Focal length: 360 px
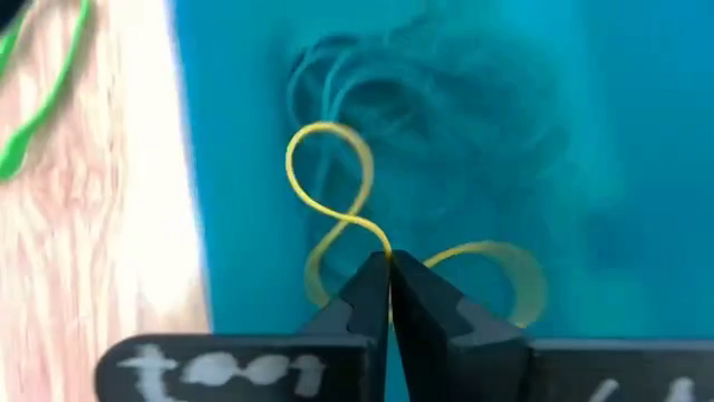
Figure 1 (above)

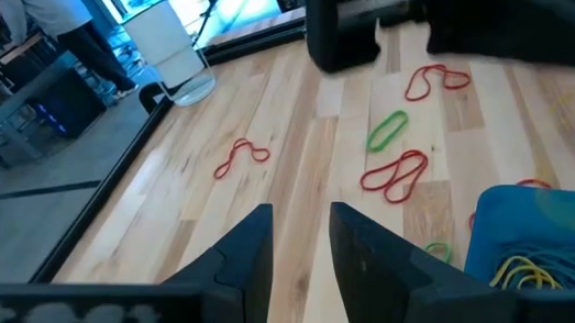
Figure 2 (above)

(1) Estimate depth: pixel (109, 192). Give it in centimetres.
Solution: 62.0 centimeters
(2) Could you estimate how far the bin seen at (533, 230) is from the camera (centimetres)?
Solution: 27.7 centimeters
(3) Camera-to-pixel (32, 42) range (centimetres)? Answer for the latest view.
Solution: 310.0 centimeters
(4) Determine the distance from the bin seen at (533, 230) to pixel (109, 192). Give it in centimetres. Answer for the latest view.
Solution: 61.0 centimeters
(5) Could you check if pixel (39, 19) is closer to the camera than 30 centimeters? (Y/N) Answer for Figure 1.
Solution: Y
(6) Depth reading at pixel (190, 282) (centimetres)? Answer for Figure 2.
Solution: 6.0 centimeters
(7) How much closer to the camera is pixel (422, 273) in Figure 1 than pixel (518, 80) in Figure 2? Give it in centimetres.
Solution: 34.9 centimeters
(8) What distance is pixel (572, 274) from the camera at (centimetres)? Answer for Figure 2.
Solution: 26.0 centimeters
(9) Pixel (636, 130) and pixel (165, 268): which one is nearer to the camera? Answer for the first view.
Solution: Pixel (165, 268)
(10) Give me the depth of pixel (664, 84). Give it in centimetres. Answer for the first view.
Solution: 15.0 centimeters
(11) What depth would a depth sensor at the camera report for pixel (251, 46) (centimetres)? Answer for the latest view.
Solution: 81.8 centimeters
